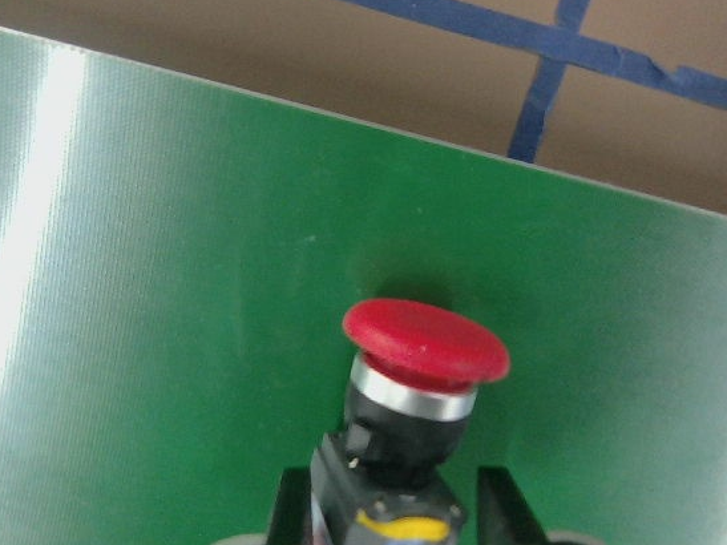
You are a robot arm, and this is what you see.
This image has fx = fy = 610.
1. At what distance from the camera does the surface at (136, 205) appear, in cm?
15.3 cm
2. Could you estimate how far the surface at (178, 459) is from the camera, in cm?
16.9 cm
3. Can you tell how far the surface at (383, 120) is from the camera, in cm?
21.5 cm
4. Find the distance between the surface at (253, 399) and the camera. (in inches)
6.5 in
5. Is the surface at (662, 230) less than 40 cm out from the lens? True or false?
True
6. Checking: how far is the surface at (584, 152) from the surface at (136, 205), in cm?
15.3 cm
